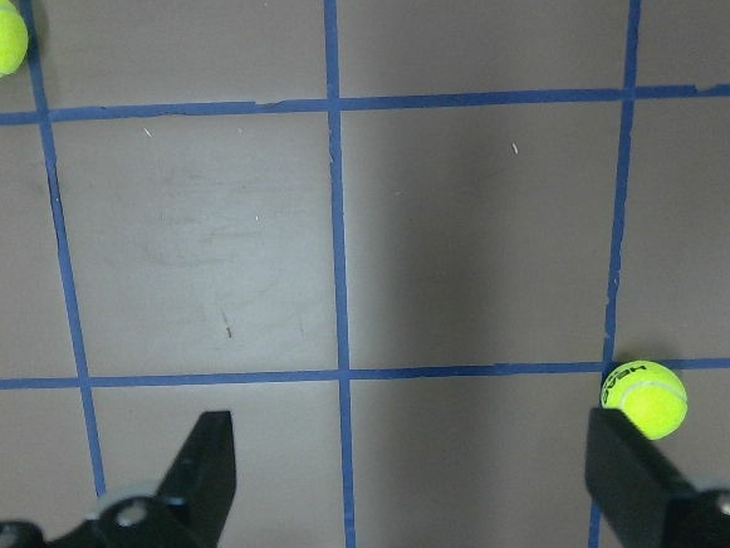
(1) Estimate the true distance between point [280, 8] and point [177, 263]. Use centimeters. Number only.
Solution: 22.7
(2) Order point [73, 204] and point [104, 523] by distance to the camera: which is closest?
Solution: point [104, 523]
(3) Depth to point [710, 544], please. Use centimeters. Number only.
Solution: 8.8
(4) Point [258, 306] — depth in centimeters? Number only.
Solution: 52.2
(5) What's the camera's distance to point [592, 170] in centimeters? Number only.
Solution: 49.1
(6) Depth of point [280, 8] from the viewer in centimeters? Number only.
Solution: 46.1
(7) How far off is point [177, 263] from whoever took this picture in centimeters? Number only.
Solution: 51.3
